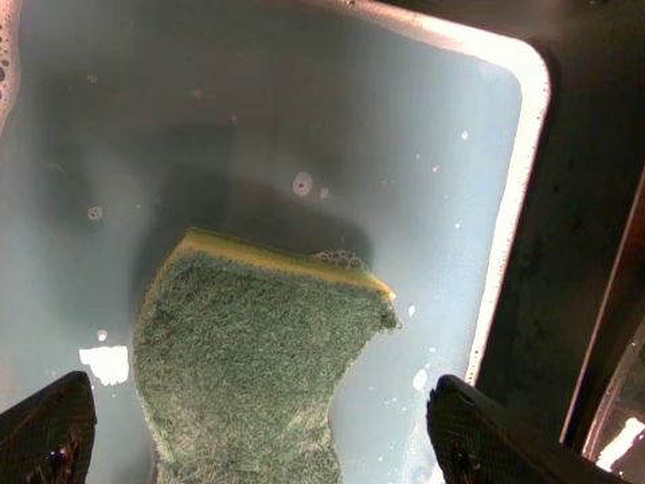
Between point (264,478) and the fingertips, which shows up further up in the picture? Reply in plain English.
In the picture, the fingertips appear further up.

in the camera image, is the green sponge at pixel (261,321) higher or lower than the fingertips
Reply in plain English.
The green sponge at pixel (261,321) is higher in the camera image.

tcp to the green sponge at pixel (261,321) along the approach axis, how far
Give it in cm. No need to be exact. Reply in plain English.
The axial distance from the jaws to the green sponge is 3 centimeters.

